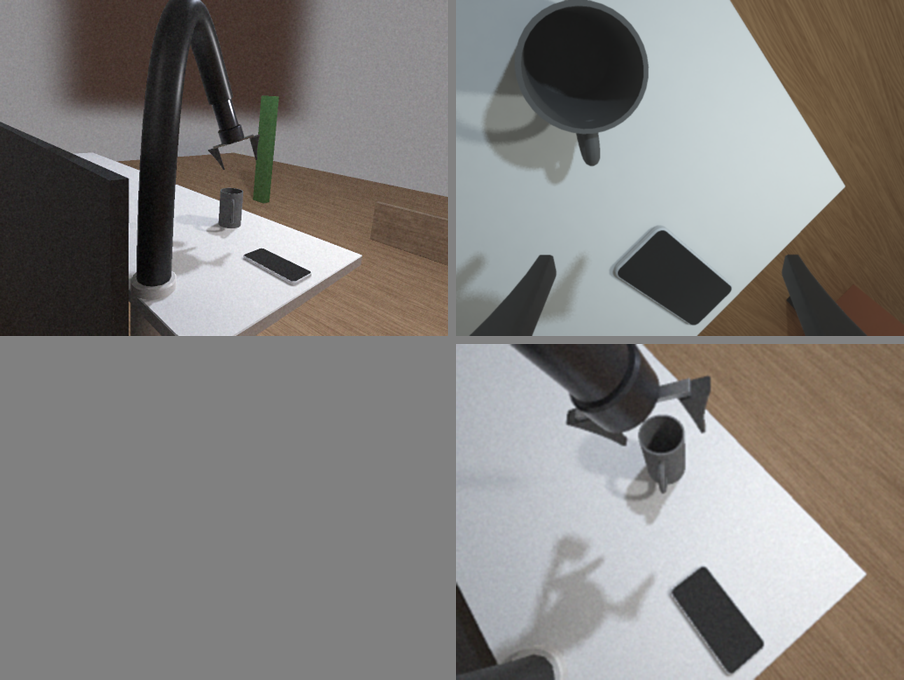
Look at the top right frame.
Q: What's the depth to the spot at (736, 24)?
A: Estimated at 32.8 centimeters.
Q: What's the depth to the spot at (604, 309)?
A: Estimated at 39.4 centimeters.
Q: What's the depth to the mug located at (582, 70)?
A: Estimated at 28.8 centimeters.
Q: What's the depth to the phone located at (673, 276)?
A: Estimated at 40.3 centimeters.
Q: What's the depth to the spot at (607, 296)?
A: Estimated at 38.9 centimeters.
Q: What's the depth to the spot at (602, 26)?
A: Estimated at 25.6 centimeters.
